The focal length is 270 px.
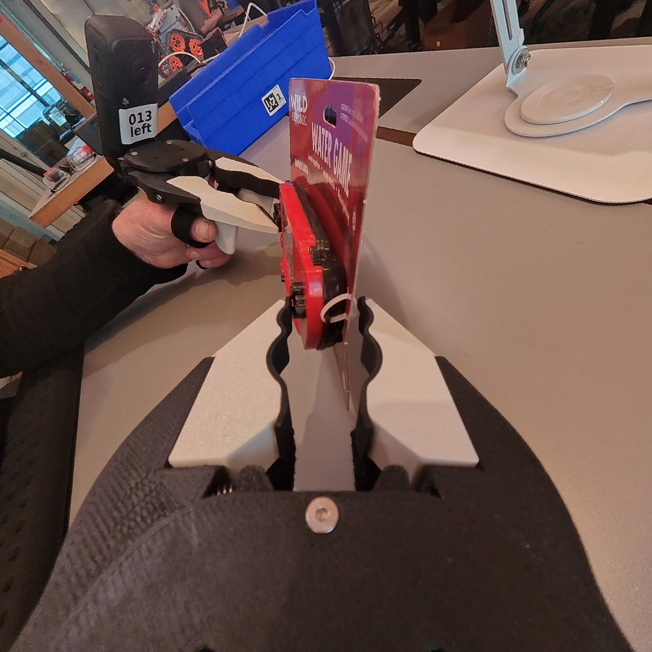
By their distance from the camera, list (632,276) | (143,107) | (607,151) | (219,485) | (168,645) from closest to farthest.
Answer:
(168,645) → (219,485) → (632,276) → (607,151) → (143,107)

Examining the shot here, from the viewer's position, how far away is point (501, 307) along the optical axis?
0.18 m

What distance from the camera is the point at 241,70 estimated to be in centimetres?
45.4

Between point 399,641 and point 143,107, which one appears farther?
point 143,107

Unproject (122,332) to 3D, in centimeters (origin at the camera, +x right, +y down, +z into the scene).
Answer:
(-28.5, 0.9, 38.2)

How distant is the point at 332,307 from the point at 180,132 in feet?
2.74

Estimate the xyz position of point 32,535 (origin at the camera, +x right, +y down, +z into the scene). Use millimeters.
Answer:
(-250, 179, 233)

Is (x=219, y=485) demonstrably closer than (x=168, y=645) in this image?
No

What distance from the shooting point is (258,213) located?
22.8 centimetres

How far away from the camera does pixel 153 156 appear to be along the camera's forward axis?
0.808 feet

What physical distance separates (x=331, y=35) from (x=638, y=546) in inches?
133.94

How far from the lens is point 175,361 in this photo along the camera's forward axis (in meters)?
0.30

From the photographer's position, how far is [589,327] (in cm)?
15.6

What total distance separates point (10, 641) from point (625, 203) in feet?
1.69

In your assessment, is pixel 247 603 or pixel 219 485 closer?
pixel 247 603

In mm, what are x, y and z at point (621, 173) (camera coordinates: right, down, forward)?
(204, -106, 189)

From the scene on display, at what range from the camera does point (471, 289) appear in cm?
19.8

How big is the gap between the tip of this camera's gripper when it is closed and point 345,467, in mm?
108

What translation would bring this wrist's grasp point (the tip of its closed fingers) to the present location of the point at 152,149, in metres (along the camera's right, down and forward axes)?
(-0.162, -0.150, 0.103)

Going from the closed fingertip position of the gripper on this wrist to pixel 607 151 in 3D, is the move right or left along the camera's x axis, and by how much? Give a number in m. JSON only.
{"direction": "right", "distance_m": 0.207}

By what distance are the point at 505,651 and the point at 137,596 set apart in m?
0.05

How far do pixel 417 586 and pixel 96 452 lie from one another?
35.9 centimetres

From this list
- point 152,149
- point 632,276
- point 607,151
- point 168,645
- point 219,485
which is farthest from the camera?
point 152,149

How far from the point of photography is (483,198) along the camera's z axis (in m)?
0.23

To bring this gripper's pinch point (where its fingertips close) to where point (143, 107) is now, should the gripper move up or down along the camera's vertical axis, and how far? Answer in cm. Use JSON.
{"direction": "up", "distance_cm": 17.2}

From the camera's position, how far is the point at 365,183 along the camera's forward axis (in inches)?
3.73

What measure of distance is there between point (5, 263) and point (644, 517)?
3.561 ft
